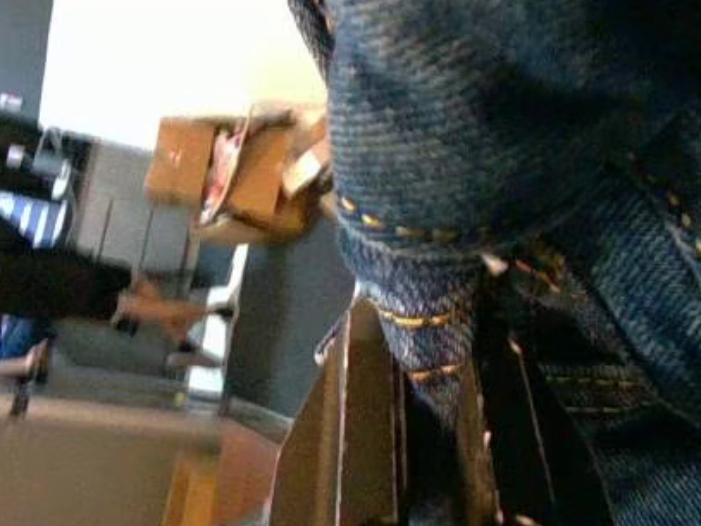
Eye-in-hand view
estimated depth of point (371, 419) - 75 millimetres
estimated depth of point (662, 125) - 69 millimetres
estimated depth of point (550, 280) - 85 millimetres
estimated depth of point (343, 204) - 70 millimetres
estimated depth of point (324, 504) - 69 millimetres
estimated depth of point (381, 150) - 63 millimetres
